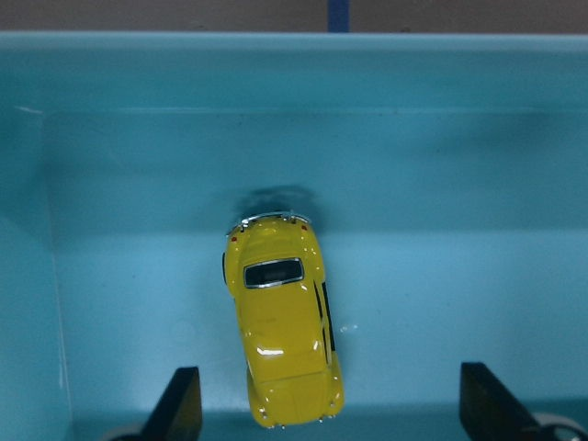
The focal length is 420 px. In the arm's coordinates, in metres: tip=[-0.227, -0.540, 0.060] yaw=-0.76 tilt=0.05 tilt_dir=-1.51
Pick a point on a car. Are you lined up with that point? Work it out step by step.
Car: at (272, 257)
Where the gripper would land: (320, 343)
Error right in the picture ≈ -0.021 m
Error up in the picture ≈ 0.039 m
Picture right, in the arm's axes = (cos(yaw), sin(yaw)) = (cos(-0.76), sin(-0.76)) = (0.725, -0.689)
Picture up, in the arm's axes = (-sin(yaw), cos(yaw)) = (0.689, 0.725)
Move = error right * picture right + error up * picture up = -0.021 * (0.725, -0.689) + 0.039 * (0.689, 0.725) = (0.012, 0.043) m
Goal = tip + move = (-0.227, -0.540) + (0.012, 0.043) = (-0.215, -0.497) m
Length of the move = sqrt(0.012^2 + 0.043^2) = 0.045 m
Lined up (within 0.02 m)? 0.045 >= 0.02, so no
